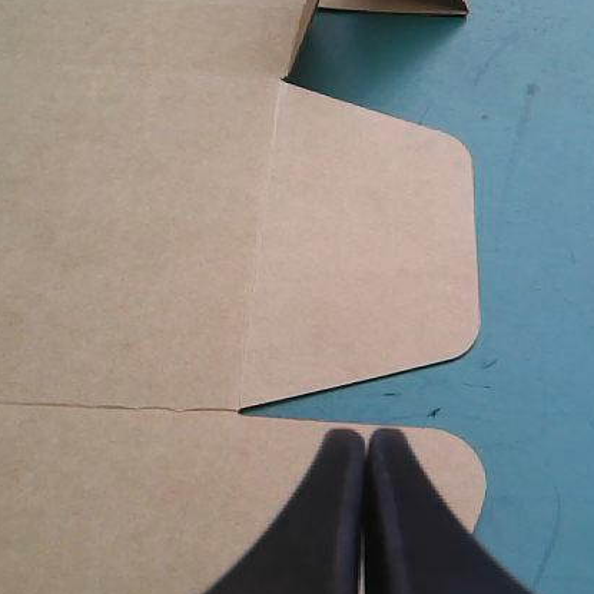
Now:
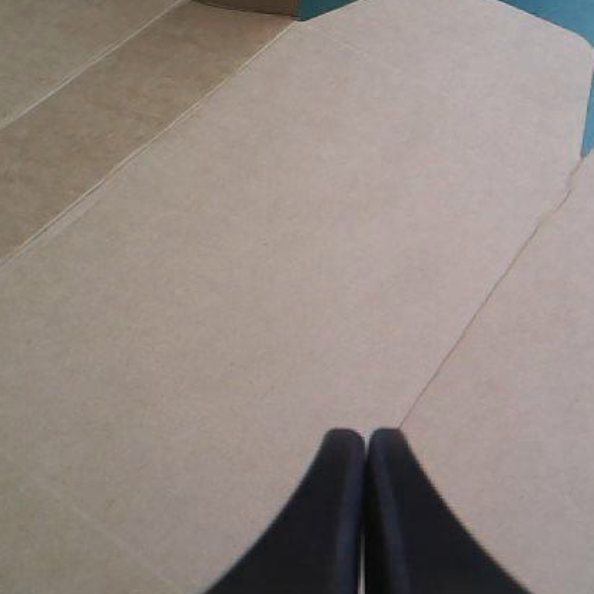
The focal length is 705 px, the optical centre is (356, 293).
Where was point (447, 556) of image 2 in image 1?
on the gripper
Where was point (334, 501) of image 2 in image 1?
on the gripper
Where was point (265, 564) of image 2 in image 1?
on the gripper
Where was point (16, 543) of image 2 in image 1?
out of view
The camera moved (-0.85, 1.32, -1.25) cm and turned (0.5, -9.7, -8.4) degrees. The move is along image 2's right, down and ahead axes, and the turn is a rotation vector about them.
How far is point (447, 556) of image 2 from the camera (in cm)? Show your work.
Same point in image 1: it moves with the camera, so can't triangulate
Depth ~ 8.1 cm
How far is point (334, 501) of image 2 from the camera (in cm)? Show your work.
Same point in image 1: it moves with the camera, so can't triangulate
Depth ~ 9.2 cm
